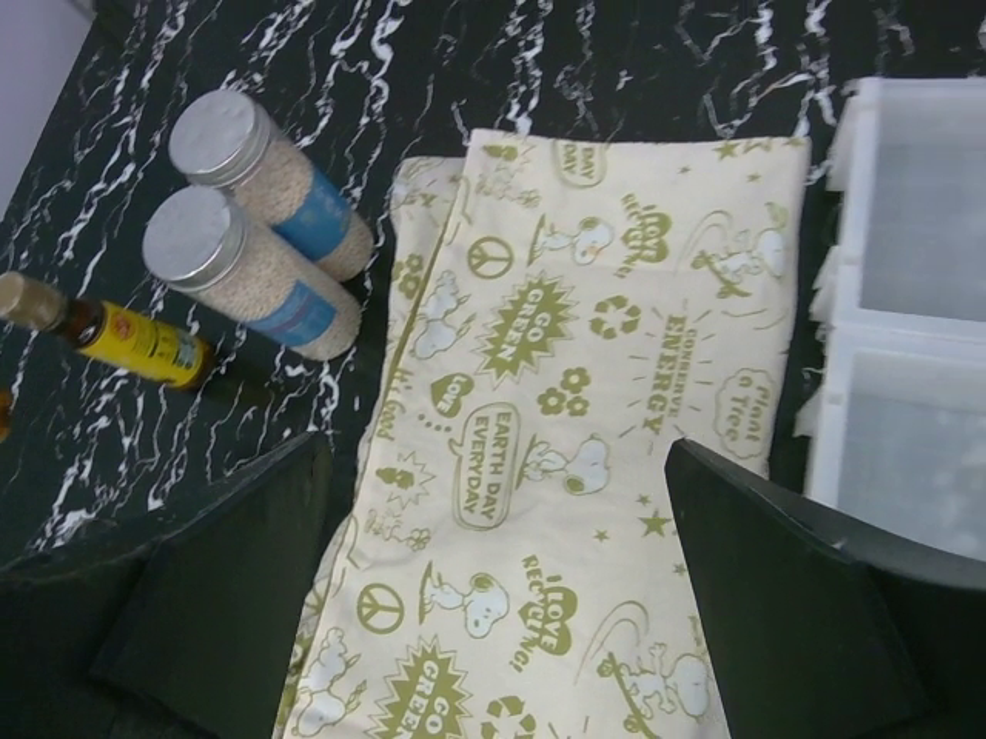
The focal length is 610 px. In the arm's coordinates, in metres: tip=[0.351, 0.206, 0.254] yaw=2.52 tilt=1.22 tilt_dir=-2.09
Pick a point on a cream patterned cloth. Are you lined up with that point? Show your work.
Cream patterned cloth: pixel (593, 296)
Going straight down, the gripper lands at: (598, 523)
Gap right in the image: about 0.004 m
Gap up in the image: about 0.140 m
Image right, in the arm's axes = (cos(yaw), sin(yaw)) = (cos(2.52), sin(2.52)) = (-0.813, 0.582)
Image up, in the arm's axes = (-sin(yaw), cos(yaw)) = (-0.582, -0.813)
Move = gap right * image right + gap up * image up = 0.004 * (-0.813, 0.582) + 0.140 * (-0.582, -0.813) = (-0.085, -0.111) m
Target = tip + move = (0.351, 0.206) + (-0.085, -0.111) = (0.266, 0.095) m
Length of the move = sqrt((-0.085)^2 + (-0.111)^2) = 0.140 m
Lined up (within 0.02 m)? 0.140 >= 0.02, so no
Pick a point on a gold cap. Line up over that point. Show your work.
Gold cap: pixel (33, 304)
Going straight down, the gripper lands at: (598, 523)
Gap right in the image: about -0.306 m
Gap up in the image: about 0.125 m
Image right, in the arm's axes = (cos(yaw), sin(yaw)) = (cos(2.52), sin(2.52)) = (-0.813, 0.582)
Image up, in the arm's axes = (-sin(yaw), cos(yaw)) = (-0.582, -0.813)
Move = gap right * image right + gap up * image up = -0.306 * (-0.813, 0.582) + 0.125 * (-0.582, -0.813) = (0.176, -0.280) m
Target = tip + move = (0.351, 0.206) + (0.176, -0.280) = (0.527, -0.074) m
Length of the move = sqrt(0.176^2 + (-0.280)^2) = 0.331 m
Lined up already (within 0.02 m)? 0.331 >= 0.02, so no
